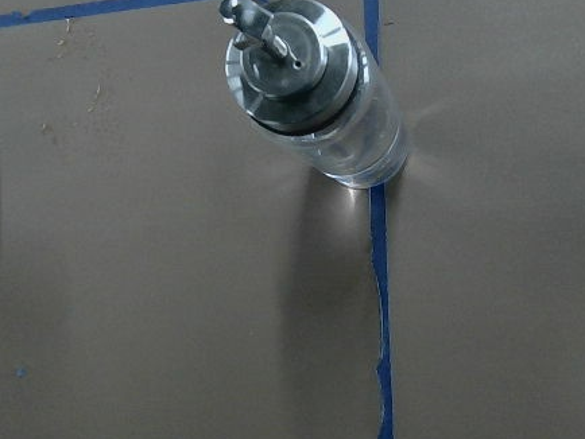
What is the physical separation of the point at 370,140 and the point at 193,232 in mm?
170

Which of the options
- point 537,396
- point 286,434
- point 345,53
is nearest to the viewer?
point 345,53

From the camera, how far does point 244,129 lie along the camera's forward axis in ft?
1.376

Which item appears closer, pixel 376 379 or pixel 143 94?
pixel 376 379

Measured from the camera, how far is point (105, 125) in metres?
0.447

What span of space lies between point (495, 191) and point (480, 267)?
0.047 metres

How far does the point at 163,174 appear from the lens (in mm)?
433

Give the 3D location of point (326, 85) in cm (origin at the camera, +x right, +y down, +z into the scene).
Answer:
(1.3, -5.2, 23.9)

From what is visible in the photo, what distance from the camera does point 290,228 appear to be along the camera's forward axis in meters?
0.407

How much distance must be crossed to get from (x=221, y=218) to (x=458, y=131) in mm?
165

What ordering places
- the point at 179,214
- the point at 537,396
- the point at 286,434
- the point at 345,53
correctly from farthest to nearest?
1. the point at 179,214
2. the point at 286,434
3. the point at 537,396
4. the point at 345,53

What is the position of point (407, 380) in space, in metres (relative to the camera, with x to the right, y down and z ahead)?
(0.070, 0.098, 0.382)

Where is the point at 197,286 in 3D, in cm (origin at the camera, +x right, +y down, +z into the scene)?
(-6.3, 4.5, 42.2)

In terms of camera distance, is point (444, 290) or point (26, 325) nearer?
point (444, 290)

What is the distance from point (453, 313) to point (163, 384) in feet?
0.645

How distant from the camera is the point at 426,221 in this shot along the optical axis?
0.385m

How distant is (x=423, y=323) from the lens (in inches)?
15.04

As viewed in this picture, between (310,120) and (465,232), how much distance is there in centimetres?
17.2

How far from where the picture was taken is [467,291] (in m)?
0.376

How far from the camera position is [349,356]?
0.393 meters

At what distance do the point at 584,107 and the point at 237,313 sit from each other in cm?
25.1

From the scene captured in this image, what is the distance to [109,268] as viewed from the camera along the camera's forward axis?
0.439 metres
